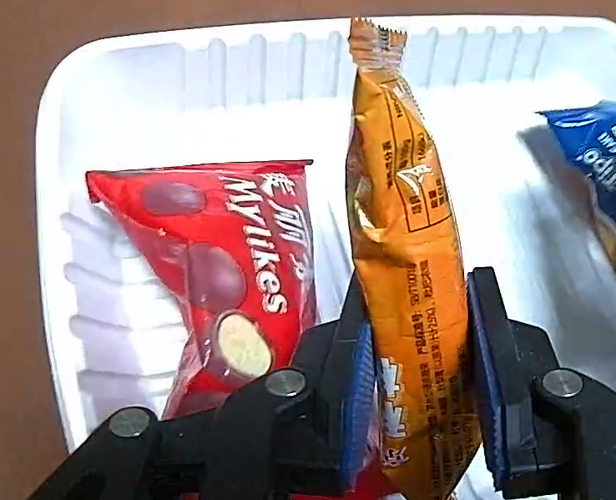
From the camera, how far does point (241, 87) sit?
216mm

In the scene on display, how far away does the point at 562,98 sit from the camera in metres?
0.258

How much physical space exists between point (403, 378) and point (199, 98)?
160mm

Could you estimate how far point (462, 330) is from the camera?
0.097m

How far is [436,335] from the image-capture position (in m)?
0.097

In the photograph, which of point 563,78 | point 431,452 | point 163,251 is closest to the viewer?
point 431,452

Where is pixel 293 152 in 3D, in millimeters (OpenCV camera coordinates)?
(-7, -42, 222)

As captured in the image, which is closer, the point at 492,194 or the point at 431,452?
the point at 431,452

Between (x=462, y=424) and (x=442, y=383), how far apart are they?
0.040ft

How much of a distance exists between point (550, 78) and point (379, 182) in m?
0.225

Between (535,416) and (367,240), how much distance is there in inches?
1.71

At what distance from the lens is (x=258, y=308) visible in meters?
0.172

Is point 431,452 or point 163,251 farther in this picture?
point 163,251

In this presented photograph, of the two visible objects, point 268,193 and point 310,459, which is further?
point 268,193

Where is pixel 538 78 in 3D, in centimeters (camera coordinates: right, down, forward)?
(12.9, -9.5, 25.7)

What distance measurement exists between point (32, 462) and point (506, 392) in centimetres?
17.8

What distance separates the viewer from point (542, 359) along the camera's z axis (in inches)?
3.32

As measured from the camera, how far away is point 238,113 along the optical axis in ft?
0.734

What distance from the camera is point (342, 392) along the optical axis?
86mm

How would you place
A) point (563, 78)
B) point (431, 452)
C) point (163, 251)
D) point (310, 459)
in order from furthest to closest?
point (563, 78)
point (163, 251)
point (431, 452)
point (310, 459)

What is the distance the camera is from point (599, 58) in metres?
0.243

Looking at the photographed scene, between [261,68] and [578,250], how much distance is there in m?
0.171

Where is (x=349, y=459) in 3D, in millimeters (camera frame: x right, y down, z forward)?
(5, 33, 76)
